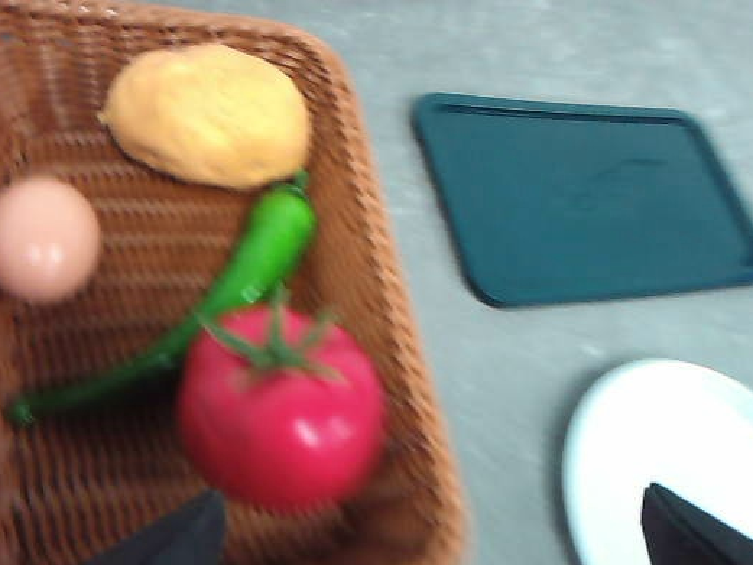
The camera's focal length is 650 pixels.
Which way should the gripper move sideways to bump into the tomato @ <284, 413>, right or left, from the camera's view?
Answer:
left
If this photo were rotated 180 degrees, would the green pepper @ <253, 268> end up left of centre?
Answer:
no
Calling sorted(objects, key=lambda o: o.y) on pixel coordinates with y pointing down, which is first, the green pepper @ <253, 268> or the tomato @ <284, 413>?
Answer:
the green pepper
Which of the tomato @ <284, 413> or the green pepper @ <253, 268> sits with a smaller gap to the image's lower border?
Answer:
the tomato
